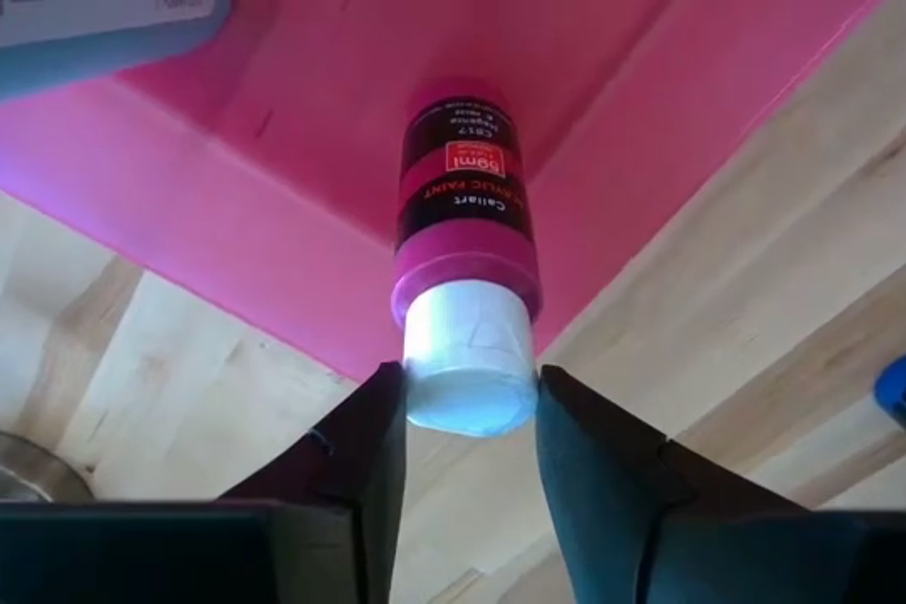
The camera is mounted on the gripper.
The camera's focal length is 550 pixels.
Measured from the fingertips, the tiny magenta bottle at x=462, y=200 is 4 cm away.
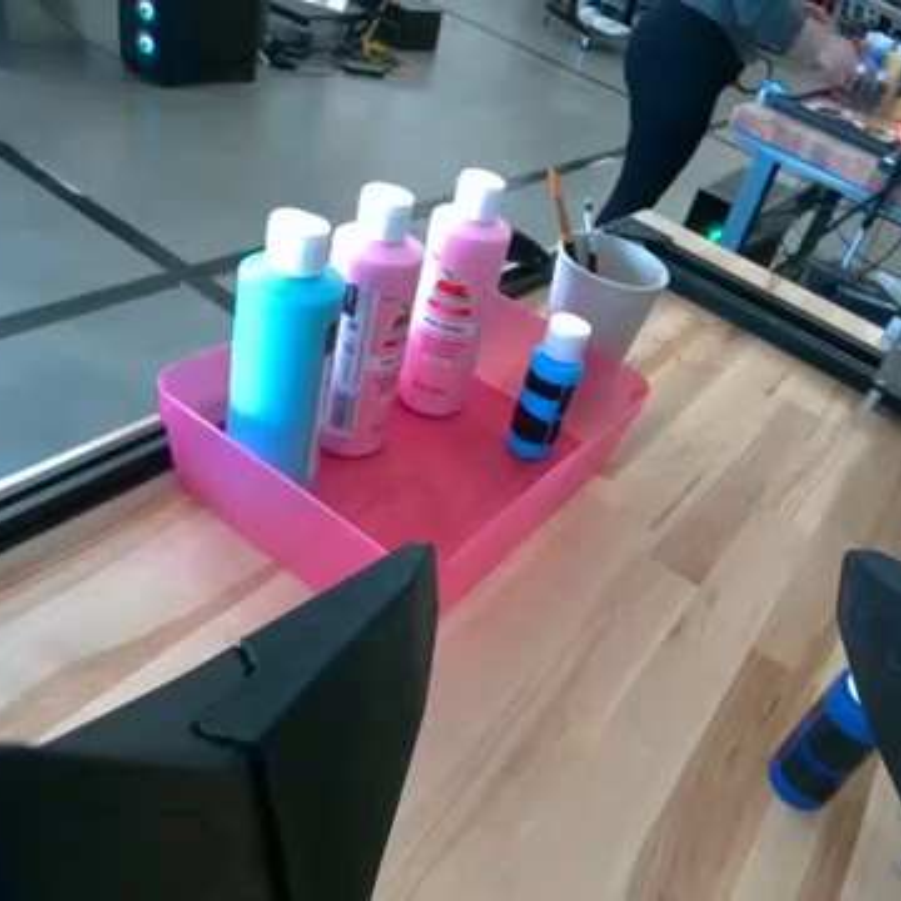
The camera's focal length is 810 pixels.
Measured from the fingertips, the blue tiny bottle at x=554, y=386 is 41 cm away.
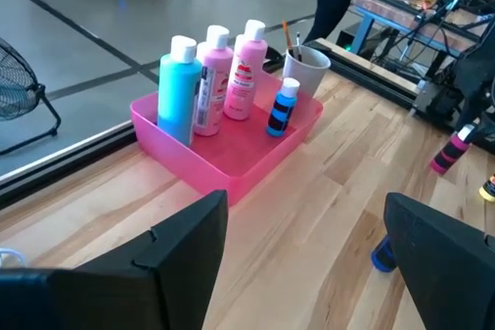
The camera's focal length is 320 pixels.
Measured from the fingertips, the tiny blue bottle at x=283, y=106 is 41 cm away.
